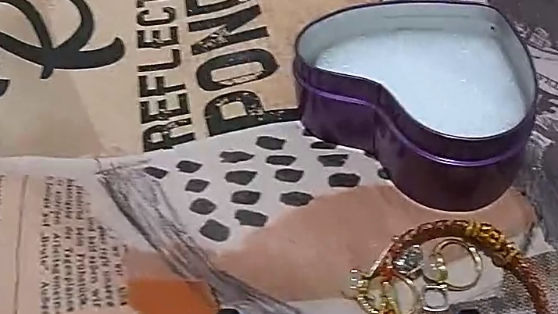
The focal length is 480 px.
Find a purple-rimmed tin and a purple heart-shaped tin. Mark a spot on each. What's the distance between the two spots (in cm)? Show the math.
Purple-rimmed tin: at (446, 172), depth ≈ 16.2 cm
Purple heart-shaped tin: at (428, 87), depth ≈ 18.6 cm
Gap across the image ≈ 3.6 cm
Depth gap = 18.6 - 16.2 = 2.4 cm
Straight-line distance = √(gap across the image² + depth gap²) = √(3.6² + 2.4²) = 4.3 cm
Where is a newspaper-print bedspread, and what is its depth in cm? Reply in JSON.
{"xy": [81, 161], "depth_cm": 17.4}
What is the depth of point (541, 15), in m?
0.267
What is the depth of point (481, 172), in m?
0.161
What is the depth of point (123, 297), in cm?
12.4
